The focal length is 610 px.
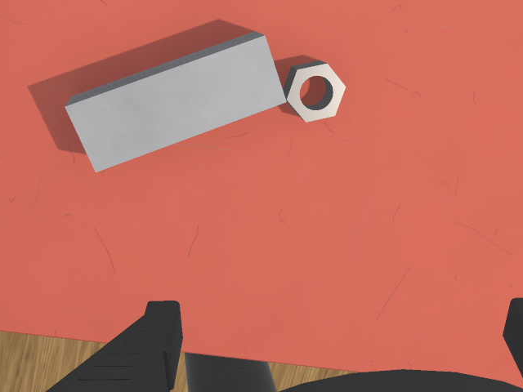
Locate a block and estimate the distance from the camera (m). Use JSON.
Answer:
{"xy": [175, 100], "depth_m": 0.336}

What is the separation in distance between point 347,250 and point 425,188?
0.224 ft

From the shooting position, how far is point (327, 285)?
42.7 cm

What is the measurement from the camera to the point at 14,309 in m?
0.394

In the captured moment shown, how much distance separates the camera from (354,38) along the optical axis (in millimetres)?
375

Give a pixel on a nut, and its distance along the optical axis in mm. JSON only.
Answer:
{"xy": [329, 96], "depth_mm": 372}

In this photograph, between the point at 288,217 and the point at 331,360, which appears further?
the point at 331,360

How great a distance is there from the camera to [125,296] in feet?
1.324

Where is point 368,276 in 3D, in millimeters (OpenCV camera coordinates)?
(76, 57, 431)

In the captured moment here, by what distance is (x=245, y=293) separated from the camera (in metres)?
0.418

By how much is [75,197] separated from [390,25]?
0.220 metres

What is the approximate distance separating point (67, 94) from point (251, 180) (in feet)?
0.398

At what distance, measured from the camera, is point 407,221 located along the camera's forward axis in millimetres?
422

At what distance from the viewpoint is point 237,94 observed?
0.341 m

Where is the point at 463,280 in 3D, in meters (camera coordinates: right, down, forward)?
(0.149, 0.062, 0.446)

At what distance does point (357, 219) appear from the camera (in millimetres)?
415

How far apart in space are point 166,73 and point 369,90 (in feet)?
0.433
